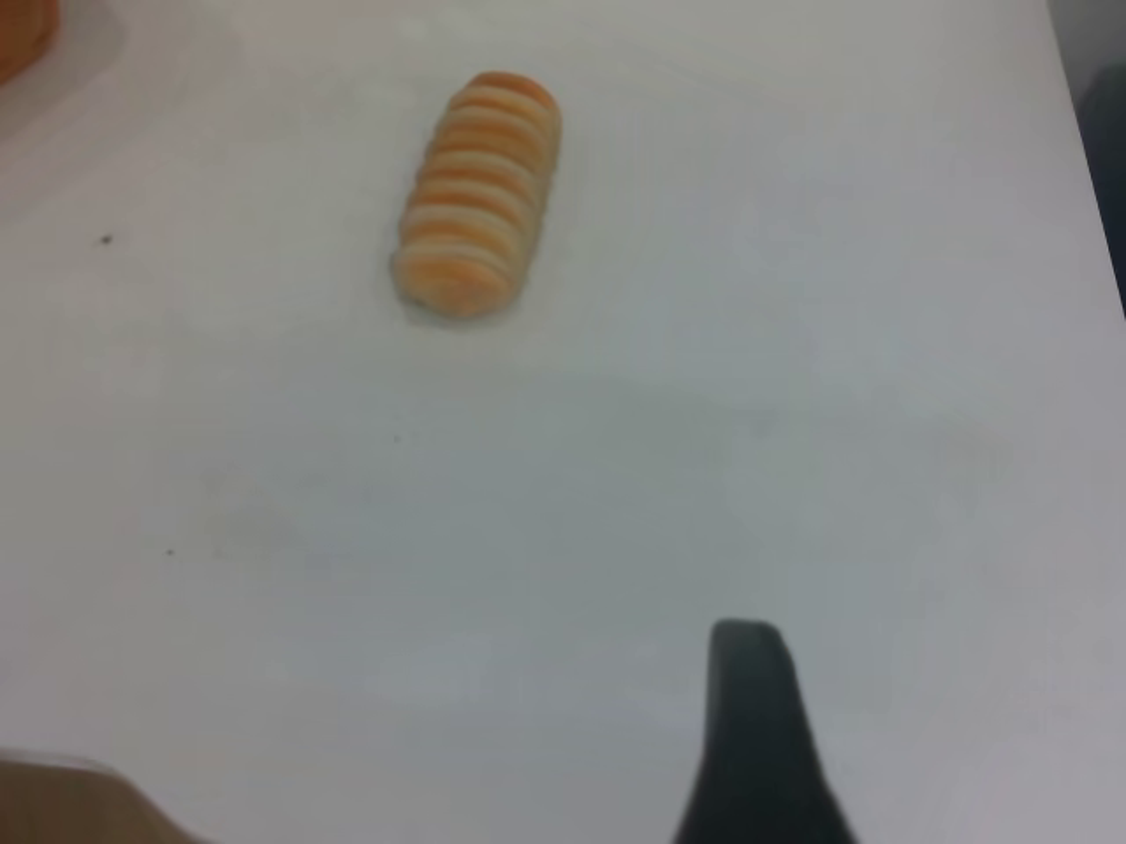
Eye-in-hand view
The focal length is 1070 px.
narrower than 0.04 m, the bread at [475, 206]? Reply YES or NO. NO.
